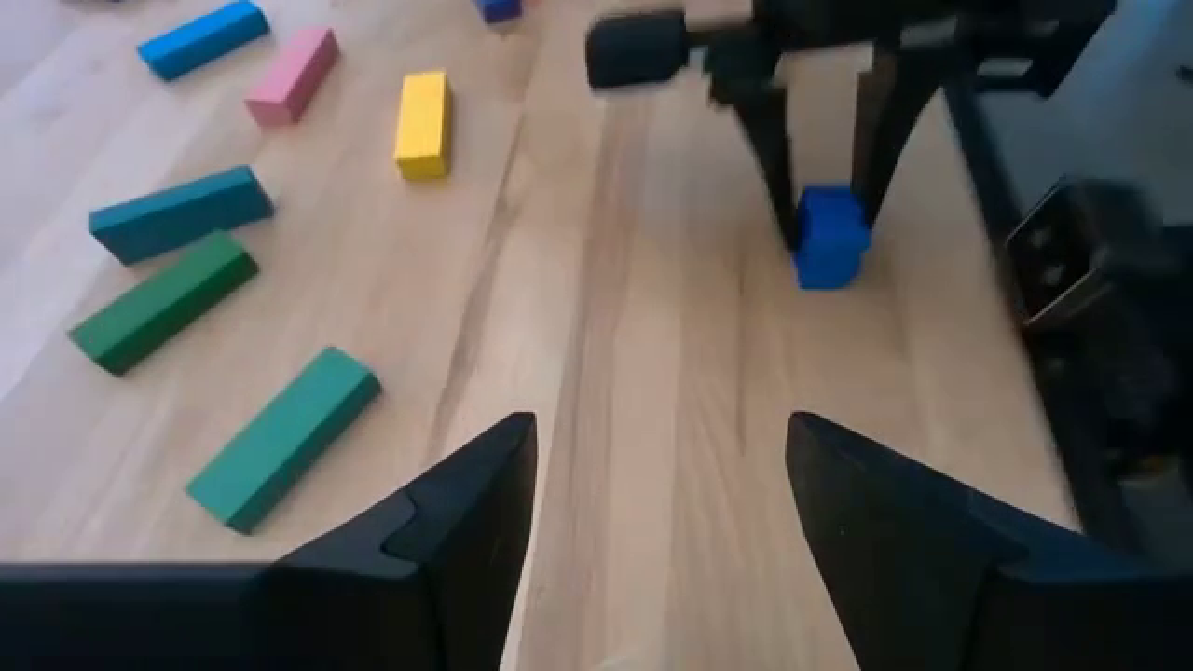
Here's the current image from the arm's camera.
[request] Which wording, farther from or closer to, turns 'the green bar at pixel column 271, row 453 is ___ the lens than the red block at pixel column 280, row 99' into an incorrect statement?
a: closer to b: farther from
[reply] b
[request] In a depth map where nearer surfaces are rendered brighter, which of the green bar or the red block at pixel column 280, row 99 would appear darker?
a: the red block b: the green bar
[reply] a
